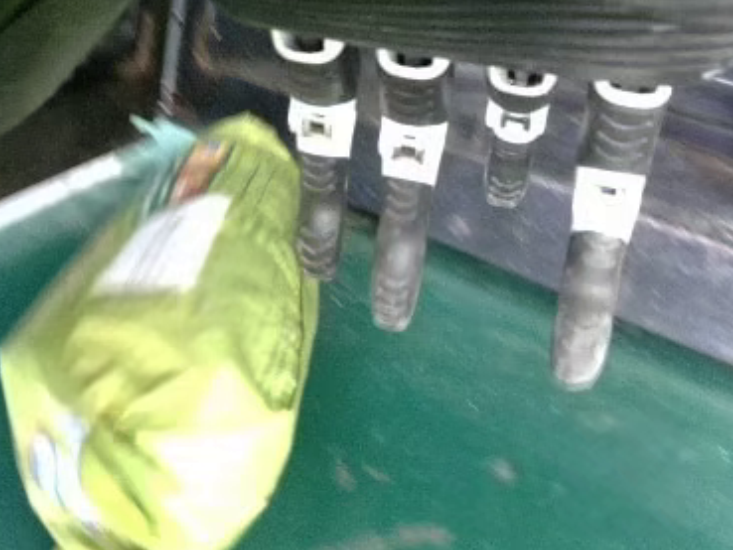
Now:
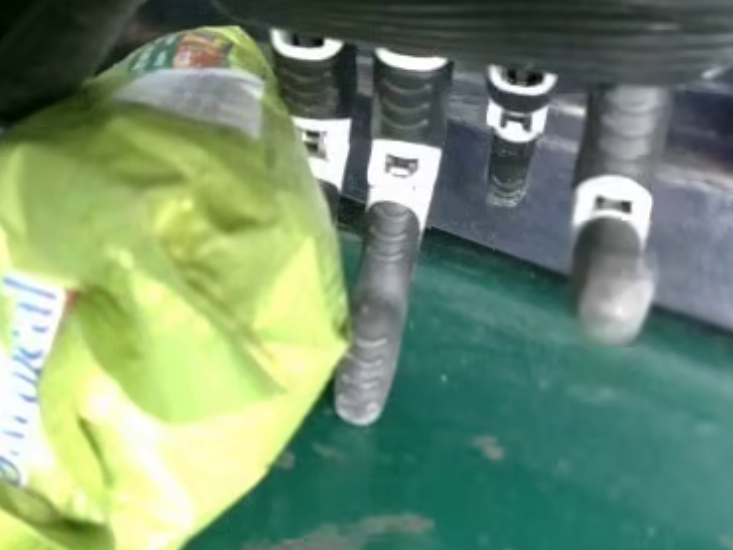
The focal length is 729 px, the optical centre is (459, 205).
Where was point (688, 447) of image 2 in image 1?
[667, 471]
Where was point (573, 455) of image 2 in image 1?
[568, 477]
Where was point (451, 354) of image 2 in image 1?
[480, 381]
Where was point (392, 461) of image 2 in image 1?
[424, 481]
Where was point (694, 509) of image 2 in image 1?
[660, 527]
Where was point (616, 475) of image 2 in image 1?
[602, 495]
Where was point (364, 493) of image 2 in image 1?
[401, 508]
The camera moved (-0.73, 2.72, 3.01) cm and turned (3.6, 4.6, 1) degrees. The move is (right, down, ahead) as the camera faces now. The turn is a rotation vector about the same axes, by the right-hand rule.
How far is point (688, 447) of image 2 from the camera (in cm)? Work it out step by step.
In image 1: (667, 471)
Lens distortion: too large to triangulate
Depth ~ 14.3 cm
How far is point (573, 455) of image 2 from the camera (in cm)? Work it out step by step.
In image 1: (568, 477)
Lens distortion: too large to triangulate
Depth ~ 13.3 cm
